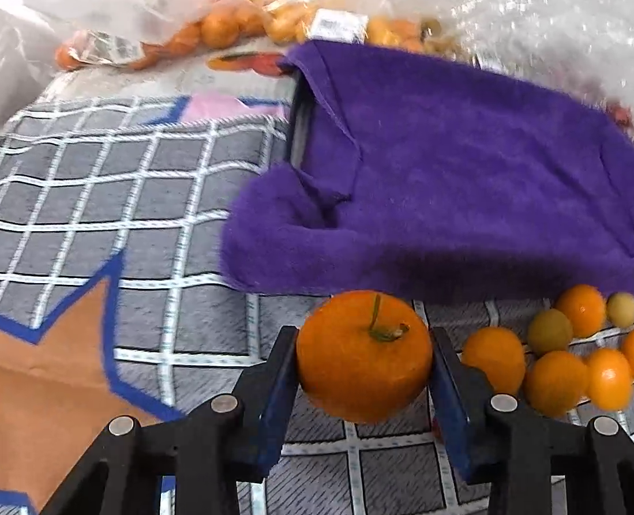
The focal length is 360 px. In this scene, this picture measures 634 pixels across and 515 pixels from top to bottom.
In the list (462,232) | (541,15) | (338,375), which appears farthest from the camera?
(541,15)

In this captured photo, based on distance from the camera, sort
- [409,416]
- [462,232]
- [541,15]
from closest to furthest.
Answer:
[409,416]
[462,232]
[541,15]

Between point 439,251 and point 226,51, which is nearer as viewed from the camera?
point 439,251

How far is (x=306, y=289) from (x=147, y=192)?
11.7 centimetres

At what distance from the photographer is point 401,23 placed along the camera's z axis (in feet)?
0.99

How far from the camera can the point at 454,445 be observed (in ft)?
0.23

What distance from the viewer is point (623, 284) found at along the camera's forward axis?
0.563 ft

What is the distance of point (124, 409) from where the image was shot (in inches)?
5.28

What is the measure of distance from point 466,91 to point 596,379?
0.26m

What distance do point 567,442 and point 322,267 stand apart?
0.396ft

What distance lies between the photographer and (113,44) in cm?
23.5

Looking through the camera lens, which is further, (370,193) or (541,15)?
(541,15)

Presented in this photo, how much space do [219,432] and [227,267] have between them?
105 millimetres

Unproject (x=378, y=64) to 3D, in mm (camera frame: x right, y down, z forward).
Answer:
(47, -160, 260)

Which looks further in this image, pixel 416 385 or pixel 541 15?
pixel 541 15

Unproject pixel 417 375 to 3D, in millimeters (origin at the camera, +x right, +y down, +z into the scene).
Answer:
(27, 33, 93)

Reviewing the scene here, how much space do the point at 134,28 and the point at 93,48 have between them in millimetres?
54

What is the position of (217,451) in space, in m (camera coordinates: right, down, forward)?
(-0.021, 0.039, 0.062)

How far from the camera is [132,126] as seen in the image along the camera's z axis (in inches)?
9.13

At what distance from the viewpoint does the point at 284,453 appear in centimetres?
13.1

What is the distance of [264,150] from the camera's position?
0.22 m

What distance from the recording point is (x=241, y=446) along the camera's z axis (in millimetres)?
67

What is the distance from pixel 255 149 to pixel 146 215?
0.260ft
